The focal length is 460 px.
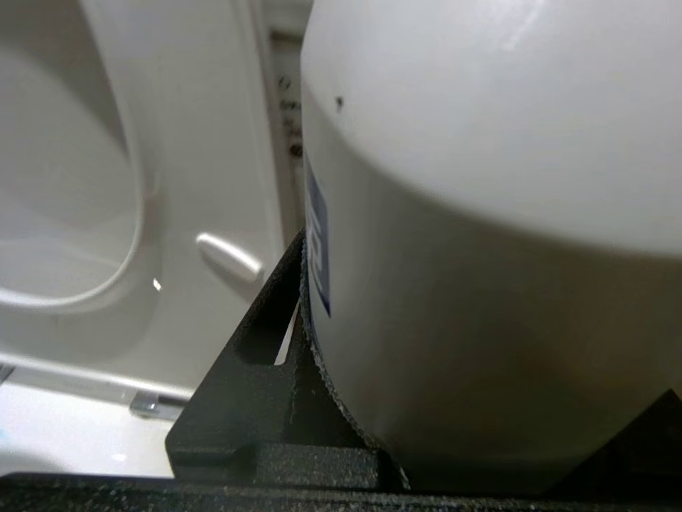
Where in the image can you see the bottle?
(528, 249)

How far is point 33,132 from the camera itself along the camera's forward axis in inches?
11.62

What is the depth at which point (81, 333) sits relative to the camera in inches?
13.85

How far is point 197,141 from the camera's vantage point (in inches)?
9.63

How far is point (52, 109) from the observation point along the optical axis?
0.925ft

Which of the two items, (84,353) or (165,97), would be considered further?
(84,353)

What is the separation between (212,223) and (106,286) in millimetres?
89

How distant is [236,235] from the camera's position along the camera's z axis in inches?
10.92

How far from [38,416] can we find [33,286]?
0.385 feet

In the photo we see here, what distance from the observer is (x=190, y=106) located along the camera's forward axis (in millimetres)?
234

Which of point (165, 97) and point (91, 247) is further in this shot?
point (91, 247)

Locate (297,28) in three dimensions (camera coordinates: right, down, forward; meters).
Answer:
(-0.020, -0.106, 0.213)

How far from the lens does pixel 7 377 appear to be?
40.9cm

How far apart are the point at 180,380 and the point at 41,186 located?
16.6cm

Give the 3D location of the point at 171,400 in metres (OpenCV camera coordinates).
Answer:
(-0.135, 0.115, 0.378)

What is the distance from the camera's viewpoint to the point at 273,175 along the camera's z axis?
0.821 ft

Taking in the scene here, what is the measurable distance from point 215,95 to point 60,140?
128 mm
